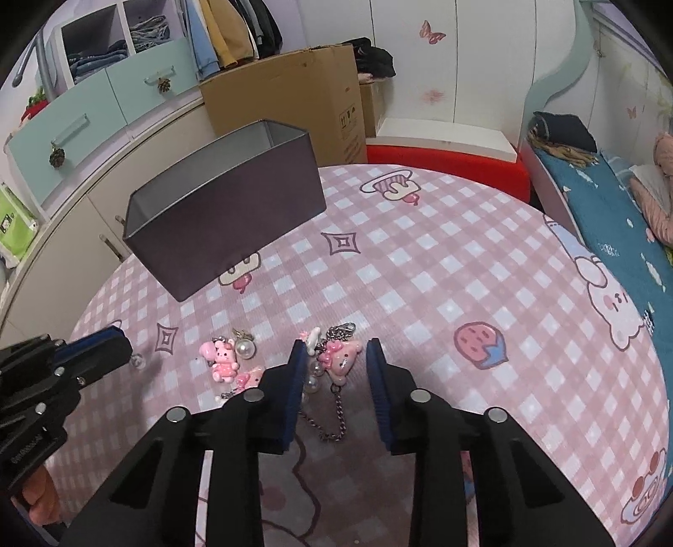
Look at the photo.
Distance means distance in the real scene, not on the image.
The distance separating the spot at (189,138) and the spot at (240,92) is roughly 23 centimeters.
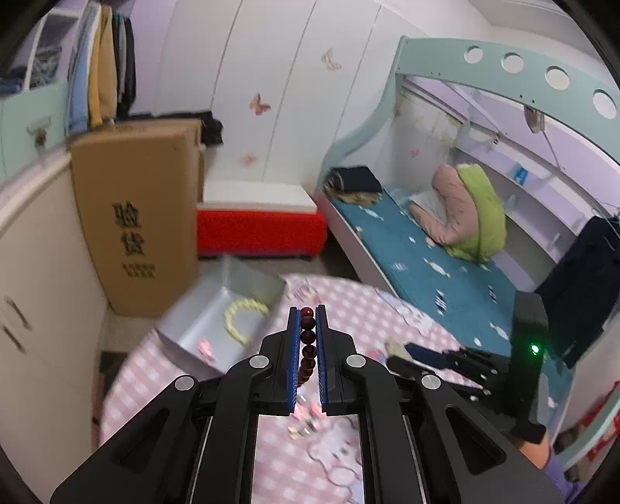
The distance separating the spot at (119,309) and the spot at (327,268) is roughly 126 centimeters.
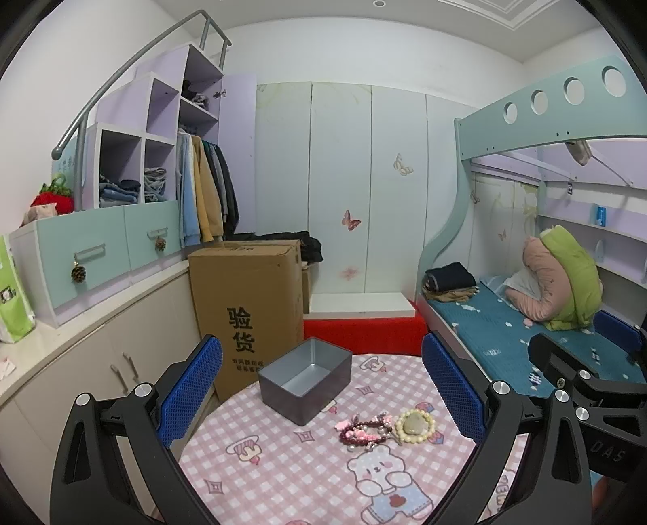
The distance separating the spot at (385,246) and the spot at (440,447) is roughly 145 centimeters.
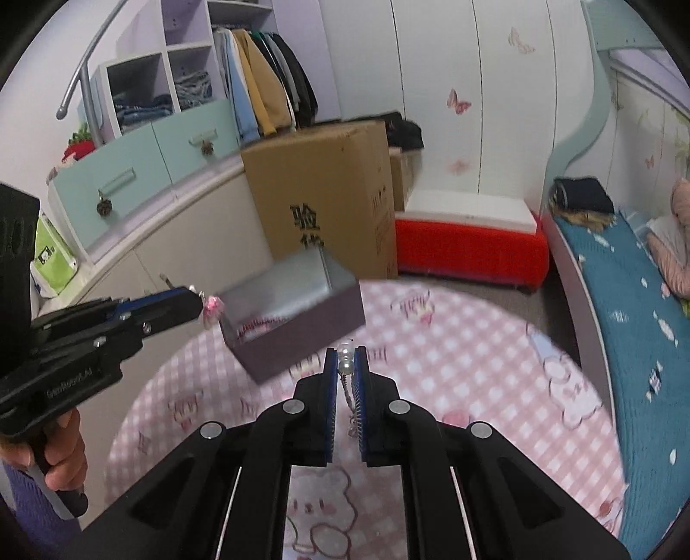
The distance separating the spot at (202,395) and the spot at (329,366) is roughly 24 centimeters.
